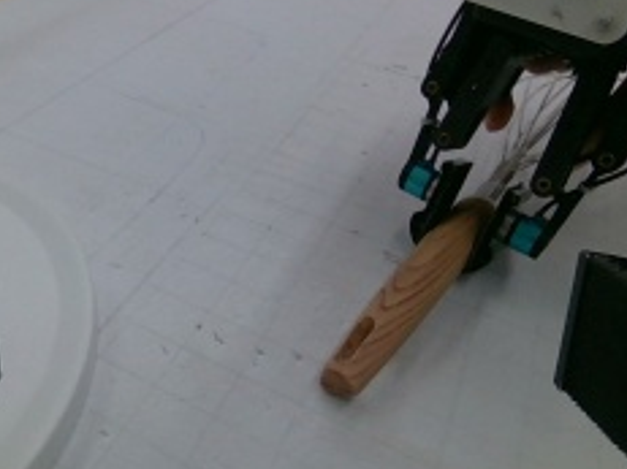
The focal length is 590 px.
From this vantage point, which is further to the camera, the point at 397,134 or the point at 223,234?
the point at 397,134

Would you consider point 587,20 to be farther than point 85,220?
No

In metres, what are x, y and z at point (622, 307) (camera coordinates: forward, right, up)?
(0.087, 0.041, -0.010)

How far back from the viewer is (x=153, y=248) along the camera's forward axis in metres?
0.251

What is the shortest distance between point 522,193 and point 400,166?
9.1 cm

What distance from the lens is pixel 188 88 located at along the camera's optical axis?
1.193 feet

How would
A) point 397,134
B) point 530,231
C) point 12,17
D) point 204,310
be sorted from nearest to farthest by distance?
point 204,310
point 530,231
point 397,134
point 12,17

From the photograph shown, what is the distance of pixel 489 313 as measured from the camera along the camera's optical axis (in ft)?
0.850

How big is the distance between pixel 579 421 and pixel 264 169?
0.582ft

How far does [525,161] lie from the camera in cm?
34.2

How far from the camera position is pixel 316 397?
0.690ft

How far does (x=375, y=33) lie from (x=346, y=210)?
0.232 meters

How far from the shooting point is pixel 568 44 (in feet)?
0.724

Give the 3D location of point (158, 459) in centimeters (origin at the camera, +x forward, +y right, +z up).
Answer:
(18.0, -4.9, -7.1)

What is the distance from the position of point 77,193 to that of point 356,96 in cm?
19.7

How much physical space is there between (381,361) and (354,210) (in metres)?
0.100

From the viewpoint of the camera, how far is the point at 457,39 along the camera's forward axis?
0.811 ft

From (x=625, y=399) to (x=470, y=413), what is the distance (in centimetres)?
13.9

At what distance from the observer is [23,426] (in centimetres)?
16.7

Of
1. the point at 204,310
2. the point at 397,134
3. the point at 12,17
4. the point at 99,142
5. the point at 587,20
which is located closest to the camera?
the point at 587,20

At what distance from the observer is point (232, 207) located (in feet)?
0.924

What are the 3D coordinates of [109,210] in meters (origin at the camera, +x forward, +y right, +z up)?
(0.264, -0.095, 0.011)

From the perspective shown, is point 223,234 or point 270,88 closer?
point 223,234
